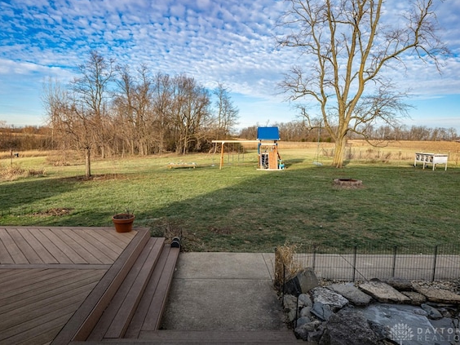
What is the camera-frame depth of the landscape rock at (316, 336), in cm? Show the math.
Opposite edges: (307, 335), (322, 335)
Real size parallel to the image plane ≈ 13.2 cm
Apparent size = 322 - 307 = 15 px
Focal length ≈ 280 px
Distance from the camera = focal length × real size / apparent size = 280 × 13.2 / 15 = 246.4 cm
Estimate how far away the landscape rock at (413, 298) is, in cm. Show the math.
Opposite edges: (401, 291), (425, 302)
Real size parallel to the image plane ≈ 31.0 cm
Apparent size = √((425 - 401)² + (302 - 291)²) = 26 px
Distance from the camera = focal length × real size / apparent size = 280 × 31.0 / 26 = 333.8 cm
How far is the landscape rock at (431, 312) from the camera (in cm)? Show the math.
Opposite edges: (420, 304), (441, 318)
Real size parallel to the image plane ≈ 27.3 cm
Apparent size = √((441 - 420)² + (318 - 304)²) = 25 px
Distance from the camera = focal length × real size / apparent size = 280 × 27.3 / 25 = 305.8 cm
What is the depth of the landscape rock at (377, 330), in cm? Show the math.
Opposite edges: (368, 319), (385, 339)
Real size parallel to the image plane ≈ 24.3 cm
Apparent size = √((385 - 368)² + (339 - 319)²) = 26 px
Distance from the camera = focal length × real size / apparent size = 280 × 24.3 / 26 = 261.7 cm
